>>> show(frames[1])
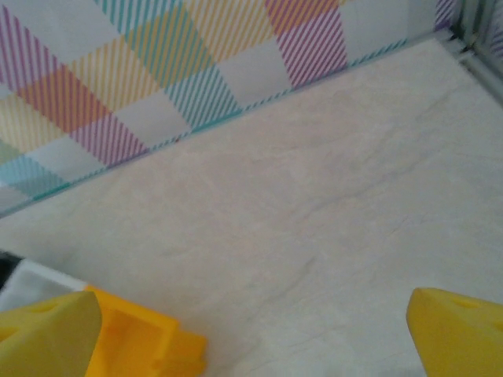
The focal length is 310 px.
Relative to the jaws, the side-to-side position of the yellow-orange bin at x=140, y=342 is 4.7 inches left.
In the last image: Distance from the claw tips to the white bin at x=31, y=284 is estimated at 15.7 inches.
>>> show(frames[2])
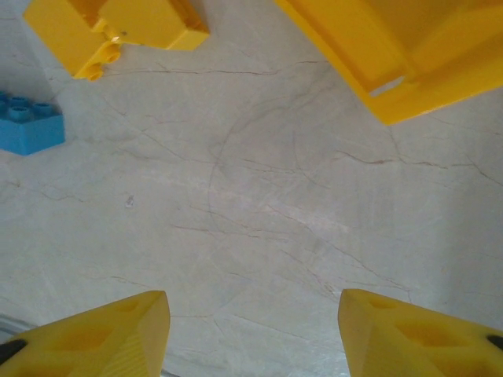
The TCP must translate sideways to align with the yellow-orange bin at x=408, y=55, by 2.2 inches right.
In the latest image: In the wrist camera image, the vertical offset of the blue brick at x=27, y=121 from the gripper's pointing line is 1.2 inches up.
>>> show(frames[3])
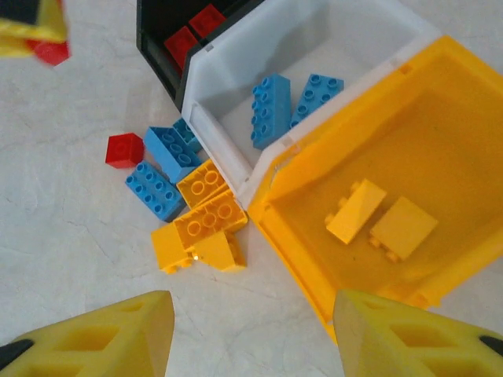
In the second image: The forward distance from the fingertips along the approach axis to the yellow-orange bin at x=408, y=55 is 1.9 inches.
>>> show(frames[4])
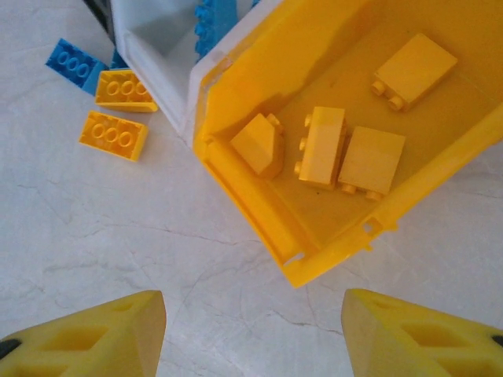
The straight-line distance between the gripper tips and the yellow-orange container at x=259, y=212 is 4.0 inches.
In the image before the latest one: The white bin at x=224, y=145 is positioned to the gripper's left.
